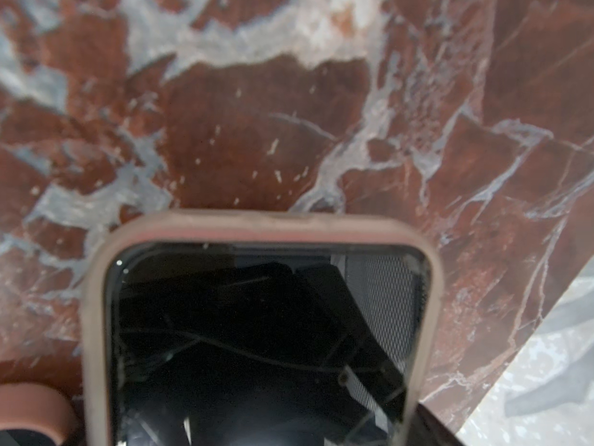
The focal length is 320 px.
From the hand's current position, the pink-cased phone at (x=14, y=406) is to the left.
